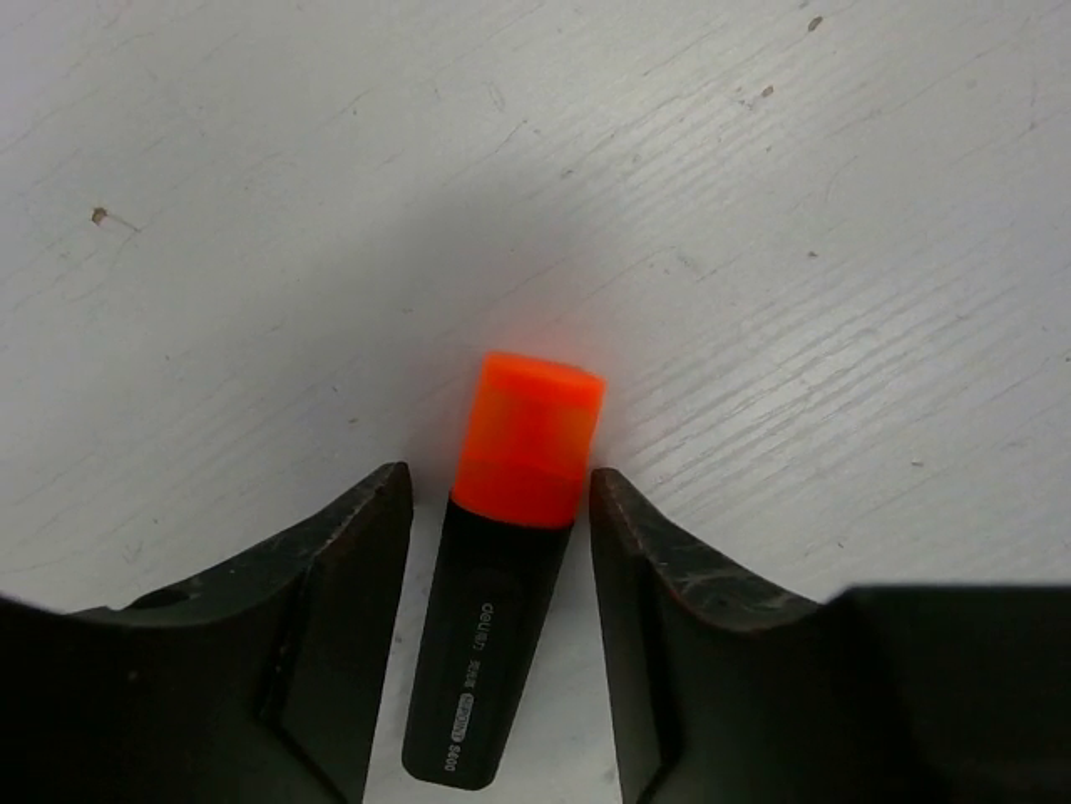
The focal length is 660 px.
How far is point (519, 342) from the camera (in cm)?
14.4
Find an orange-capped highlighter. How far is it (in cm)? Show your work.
Location: (522, 469)
Edges: (437, 558), (553, 587)
Size in pixels = sqrt((553 - 437)^2 + (587 - 558)^2) = 120 px
True size: about 2.6 cm
Distance from the camera = focal length * true size / size in pixels = 660 * 2.6 / 120 = 14.3 cm
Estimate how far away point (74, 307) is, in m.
0.142
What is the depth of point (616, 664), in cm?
10.7
